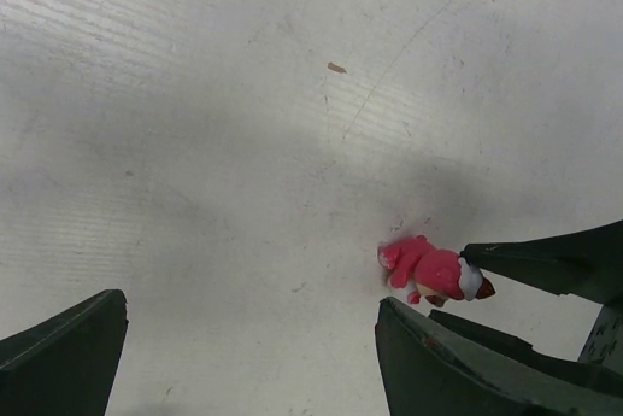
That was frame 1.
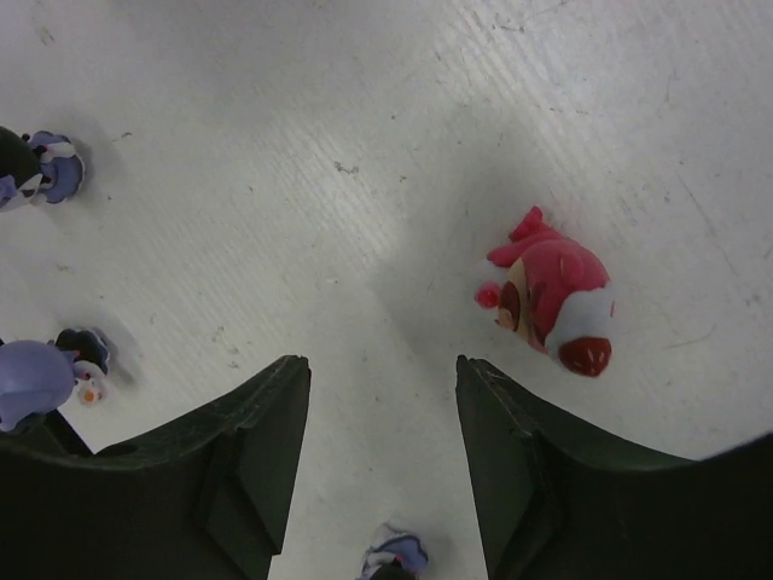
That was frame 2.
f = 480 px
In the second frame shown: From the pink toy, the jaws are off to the left as seen in the photo.
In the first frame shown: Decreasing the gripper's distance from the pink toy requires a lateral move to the right.
